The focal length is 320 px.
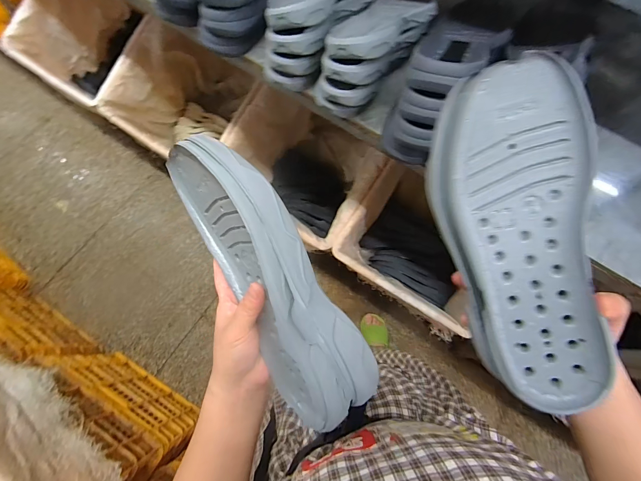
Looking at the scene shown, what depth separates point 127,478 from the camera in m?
0.721

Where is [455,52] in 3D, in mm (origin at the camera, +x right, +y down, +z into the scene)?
(191, -266, 459)

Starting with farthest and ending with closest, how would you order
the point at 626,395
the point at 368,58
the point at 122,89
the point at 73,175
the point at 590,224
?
the point at 73,175 → the point at 122,89 → the point at 590,224 → the point at 368,58 → the point at 626,395

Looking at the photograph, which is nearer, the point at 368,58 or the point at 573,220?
the point at 573,220

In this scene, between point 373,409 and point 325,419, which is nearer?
point 325,419

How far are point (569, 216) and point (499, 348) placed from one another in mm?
121

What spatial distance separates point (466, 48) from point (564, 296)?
38.2 cm

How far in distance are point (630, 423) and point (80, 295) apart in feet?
5.564

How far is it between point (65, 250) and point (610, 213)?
183.0cm

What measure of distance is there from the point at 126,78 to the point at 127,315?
91.3 cm

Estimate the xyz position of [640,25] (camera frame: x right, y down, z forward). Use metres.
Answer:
(0.636, -0.427, 0.644)

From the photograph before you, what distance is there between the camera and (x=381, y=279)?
0.928m

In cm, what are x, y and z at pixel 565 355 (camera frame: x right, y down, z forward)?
(20.0, 9.4, 26.4)

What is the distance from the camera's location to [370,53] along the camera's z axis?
42.7 centimetres

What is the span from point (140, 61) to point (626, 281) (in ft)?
4.604

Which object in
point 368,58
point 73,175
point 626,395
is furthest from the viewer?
point 73,175

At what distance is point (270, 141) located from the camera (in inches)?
45.51

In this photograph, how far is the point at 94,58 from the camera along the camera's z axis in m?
1.450

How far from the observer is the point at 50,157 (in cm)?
158.1

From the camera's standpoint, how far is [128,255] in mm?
1456

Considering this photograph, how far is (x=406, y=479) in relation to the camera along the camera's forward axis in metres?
0.229

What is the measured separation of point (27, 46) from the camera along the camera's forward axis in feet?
4.010

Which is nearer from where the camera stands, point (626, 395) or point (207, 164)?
point (207, 164)
